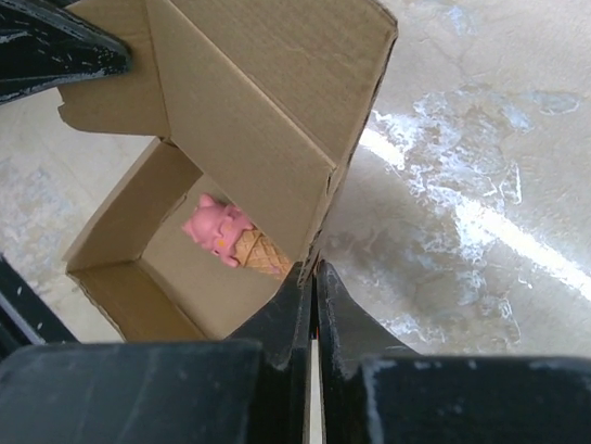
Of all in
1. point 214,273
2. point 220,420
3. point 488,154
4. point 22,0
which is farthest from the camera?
point 214,273

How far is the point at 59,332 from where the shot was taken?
354 millimetres

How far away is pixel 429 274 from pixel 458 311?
0.027 meters

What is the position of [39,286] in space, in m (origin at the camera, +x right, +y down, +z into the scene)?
(-0.211, 0.053, 0.361)

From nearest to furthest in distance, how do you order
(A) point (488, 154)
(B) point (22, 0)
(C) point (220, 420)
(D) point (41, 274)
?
(C) point (220, 420) < (B) point (22, 0) < (A) point (488, 154) < (D) point (41, 274)

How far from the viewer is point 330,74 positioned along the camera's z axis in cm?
10.6

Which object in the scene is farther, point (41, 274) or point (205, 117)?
point (41, 274)

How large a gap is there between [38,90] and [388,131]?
7.37 inches

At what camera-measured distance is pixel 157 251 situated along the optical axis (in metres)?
0.312

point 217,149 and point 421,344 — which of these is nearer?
point 217,149

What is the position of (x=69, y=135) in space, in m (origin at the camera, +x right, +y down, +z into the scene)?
(-0.187, -0.072, 0.362)

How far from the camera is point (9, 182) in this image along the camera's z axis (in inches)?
15.04

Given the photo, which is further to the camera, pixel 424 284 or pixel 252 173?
pixel 424 284

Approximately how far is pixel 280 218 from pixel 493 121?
5.86 inches

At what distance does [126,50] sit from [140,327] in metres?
0.166

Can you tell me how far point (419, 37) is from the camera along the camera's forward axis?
0.266m

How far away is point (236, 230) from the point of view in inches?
10.20

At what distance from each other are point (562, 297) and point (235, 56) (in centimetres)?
21.2

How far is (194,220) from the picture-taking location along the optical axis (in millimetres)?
269

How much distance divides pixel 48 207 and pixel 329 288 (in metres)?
0.330

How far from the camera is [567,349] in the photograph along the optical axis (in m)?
0.224

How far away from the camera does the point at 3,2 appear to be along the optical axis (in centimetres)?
14.2

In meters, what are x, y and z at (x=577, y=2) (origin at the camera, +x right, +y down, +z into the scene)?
(0.163, -0.127, 0.235)
